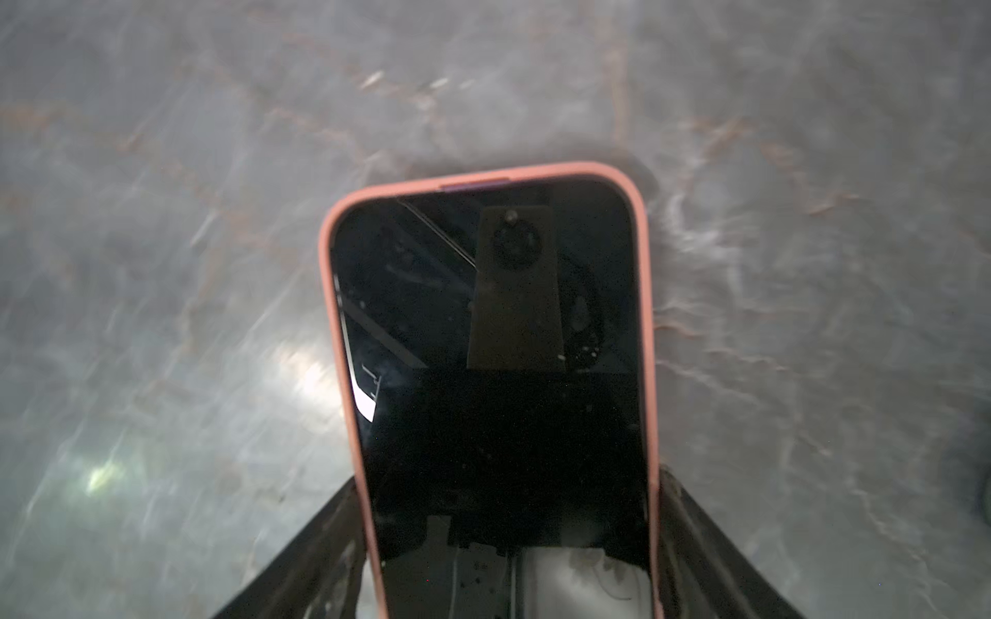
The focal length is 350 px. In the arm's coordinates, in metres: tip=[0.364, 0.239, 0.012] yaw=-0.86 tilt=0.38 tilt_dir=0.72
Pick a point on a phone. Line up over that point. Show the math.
Phone: pixel (483, 321)
Going straight down, the gripper lands at: (504, 496)
Gap right in the picture ≈ -0.006 m
Gap up in the picture ≈ 0.046 m
Picture right, in the arm's axes = (cos(yaw), sin(yaw)) = (cos(-0.86), sin(-0.86)) = (0.652, -0.758)
Picture up, in the arm's axes = (-sin(yaw), cos(yaw)) = (0.758, 0.652)
Move = gap right × picture right + gap up × picture up = -0.006 × (0.652, -0.758) + 0.046 × (0.758, 0.652) = (0.031, 0.035) m
New position = tip + move = (0.364, 0.239) + (0.031, 0.035) = (0.395, 0.274) m
Length of the move = √(0.031² + 0.035²) = 0.047 m
Lined up to begin with (within 0.02 m)? 0.047 ≥ 0.02, so no
